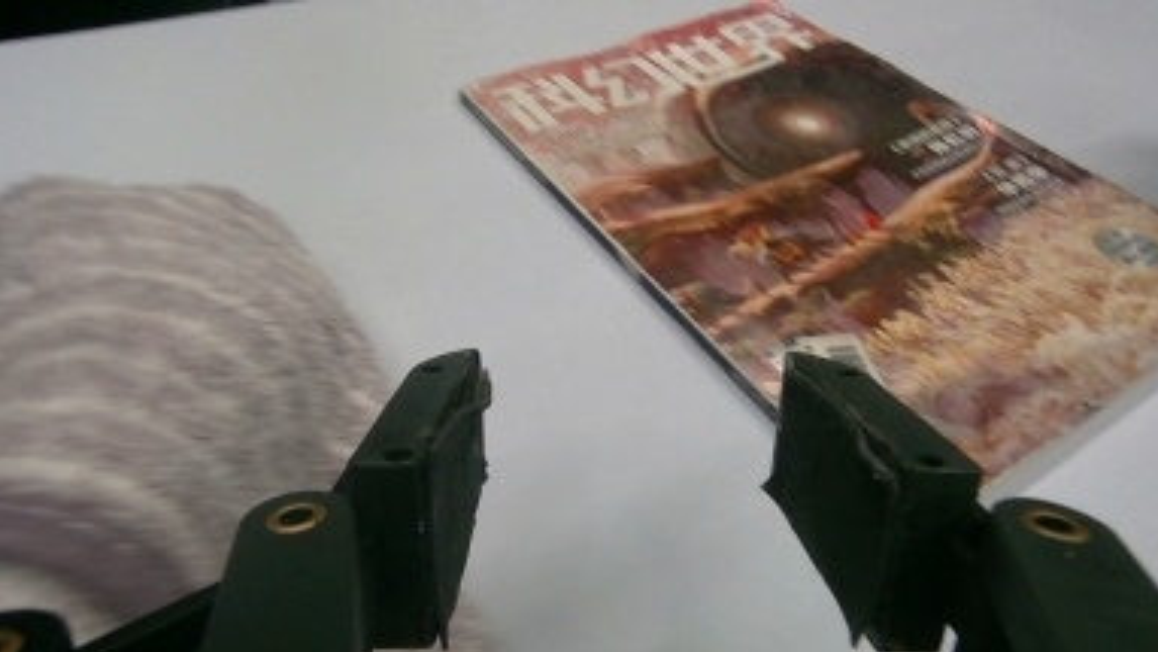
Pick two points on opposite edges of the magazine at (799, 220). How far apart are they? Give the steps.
Actual size ≈ 27.8 cm
Endpoints: (517, 69), (1126, 396)
Size in pixels = √((1126 - 517)² + (396 - 69)²) = 691 px
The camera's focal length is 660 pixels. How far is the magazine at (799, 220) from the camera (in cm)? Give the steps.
Depth = focal length × actual size / size in pixels = 660 × 27.8 / 691 = 26.6 cm
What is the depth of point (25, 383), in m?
0.11
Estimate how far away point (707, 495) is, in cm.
17.8
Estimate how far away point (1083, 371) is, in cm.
20.2
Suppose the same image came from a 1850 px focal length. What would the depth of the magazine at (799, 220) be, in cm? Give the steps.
Depth = focal length × actual size / size in pixels = 1850 × 27.8 / 691 = 74.4 cm
